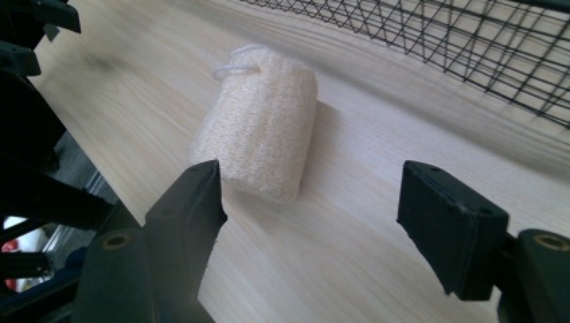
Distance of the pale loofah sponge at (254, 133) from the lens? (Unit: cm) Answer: 15.0 centimeters
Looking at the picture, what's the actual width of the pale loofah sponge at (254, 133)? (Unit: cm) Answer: 5.5 centimeters
